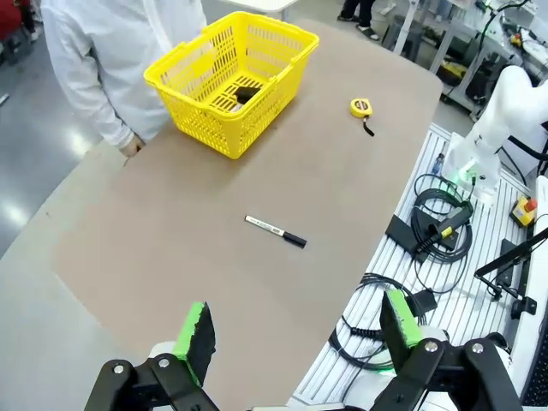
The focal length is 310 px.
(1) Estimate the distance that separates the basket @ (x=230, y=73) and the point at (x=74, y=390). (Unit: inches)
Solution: The Euclidean distance from the basket @ (x=230, y=73) to the point at (x=74, y=390) measures 62.5 in.
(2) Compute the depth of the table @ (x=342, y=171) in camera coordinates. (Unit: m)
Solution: The table @ (x=342, y=171) appears at a camera distance of 0.715 m.
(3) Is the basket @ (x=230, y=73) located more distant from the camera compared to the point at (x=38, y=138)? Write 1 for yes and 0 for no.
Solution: 0
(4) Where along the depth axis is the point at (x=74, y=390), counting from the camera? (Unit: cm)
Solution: The point at (x=74, y=390) lies at roughly 112.4 cm from the camera.
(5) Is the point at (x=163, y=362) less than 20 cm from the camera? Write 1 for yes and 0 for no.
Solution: 1
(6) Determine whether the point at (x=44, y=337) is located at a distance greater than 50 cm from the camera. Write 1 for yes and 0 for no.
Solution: 1
